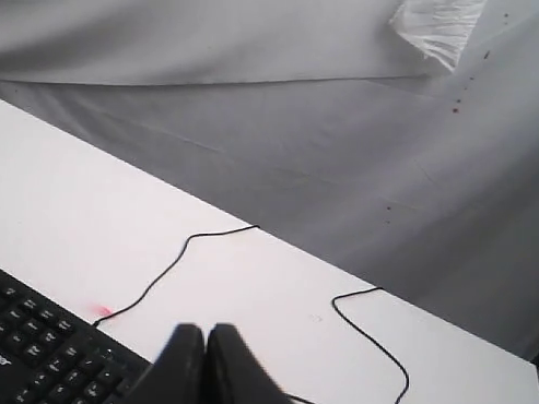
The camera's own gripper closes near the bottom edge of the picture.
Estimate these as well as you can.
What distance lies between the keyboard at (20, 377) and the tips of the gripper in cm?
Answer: 35
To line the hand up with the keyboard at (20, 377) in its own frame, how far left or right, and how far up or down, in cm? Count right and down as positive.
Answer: [-14, 18]
